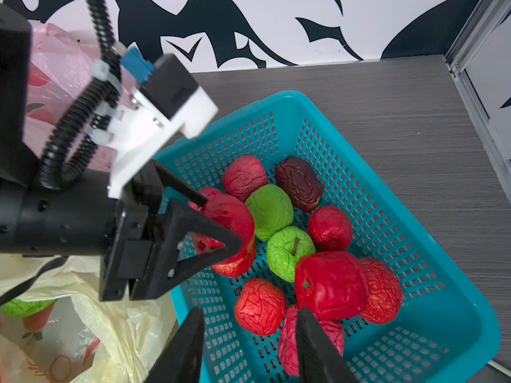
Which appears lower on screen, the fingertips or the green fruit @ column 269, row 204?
In the picture, the fingertips appear lower than the green fruit @ column 269, row 204.
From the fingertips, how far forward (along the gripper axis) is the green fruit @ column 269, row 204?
That'd be 20.4 cm.
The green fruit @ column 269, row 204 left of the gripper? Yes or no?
no
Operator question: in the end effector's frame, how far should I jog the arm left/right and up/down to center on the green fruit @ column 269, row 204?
Move 1.4 cm to the right and 7.6 cm down.
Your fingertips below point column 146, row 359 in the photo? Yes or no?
No.
